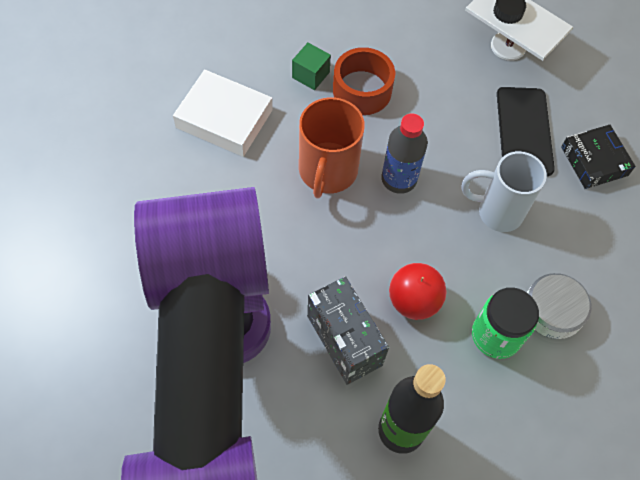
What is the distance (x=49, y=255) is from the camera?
108.3 centimetres

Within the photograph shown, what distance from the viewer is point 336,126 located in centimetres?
113.5

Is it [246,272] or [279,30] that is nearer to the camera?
[246,272]

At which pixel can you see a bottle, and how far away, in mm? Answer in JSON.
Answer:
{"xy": [404, 155], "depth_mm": 1054}

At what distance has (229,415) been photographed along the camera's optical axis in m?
0.55

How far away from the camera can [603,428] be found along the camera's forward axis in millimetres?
1001

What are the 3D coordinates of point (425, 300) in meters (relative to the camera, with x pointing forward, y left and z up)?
(1.003, -0.136, -0.078)

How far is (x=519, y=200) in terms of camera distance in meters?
1.04

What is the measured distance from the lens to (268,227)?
3.651ft

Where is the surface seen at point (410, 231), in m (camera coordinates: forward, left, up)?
(1.117, -0.130, 0.012)

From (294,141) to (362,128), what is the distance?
154 millimetres

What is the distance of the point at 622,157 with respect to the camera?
1.15m

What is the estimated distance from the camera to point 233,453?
0.54m

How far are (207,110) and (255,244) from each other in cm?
64.5

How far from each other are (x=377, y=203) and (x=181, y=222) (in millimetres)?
610

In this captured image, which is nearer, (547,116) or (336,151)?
(336,151)

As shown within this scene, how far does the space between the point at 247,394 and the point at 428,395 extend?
302mm

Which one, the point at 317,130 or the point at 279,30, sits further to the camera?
the point at 279,30
